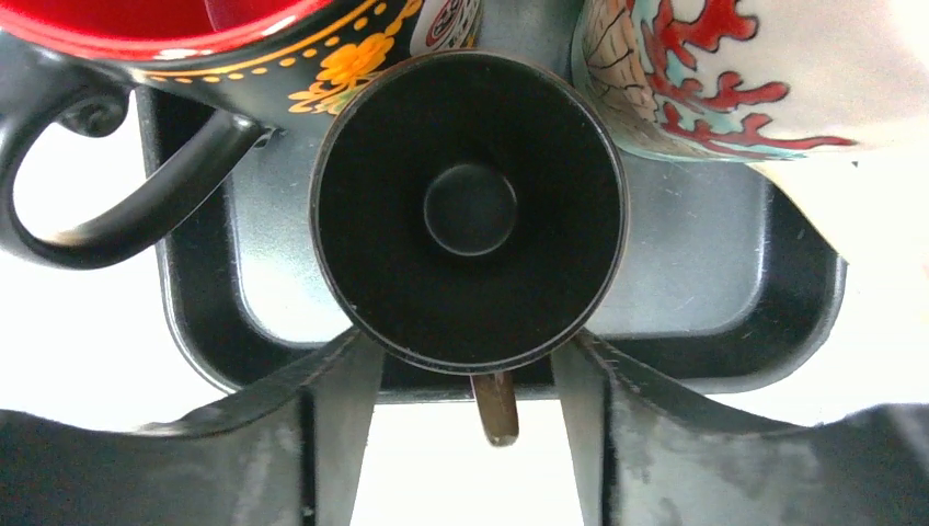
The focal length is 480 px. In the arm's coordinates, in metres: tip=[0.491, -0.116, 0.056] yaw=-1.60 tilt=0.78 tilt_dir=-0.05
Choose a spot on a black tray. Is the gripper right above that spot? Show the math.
Black tray: at (700, 273)
Where the gripper would land: (466, 326)
Offset right in the picture ≈ 0.094 m
Offset up in the picture ≈ 0.012 m
Picture right, in the arm's axes = (cos(yaw), sin(yaw)) = (cos(-1.60), sin(-1.60)) = (-0.029, -1.000)
Picture up, in the arm's axes = (-sin(yaw), cos(yaw)) = (1.000, -0.029)
Move = offset right × picture right + offset up × picture up = 0.094 × (-0.029, -1.000) + 0.012 × (1.000, -0.029) = (0.009, -0.094) m
Goal = tip + move = (0.491, -0.116) + (0.009, -0.094) = (0.500, -0.210) m
Length of the move = √(0.009² + (-0.094)²) = 0.094 m
Lined up (within 0.02 m)? 0.094 ≥ 0.02, so no
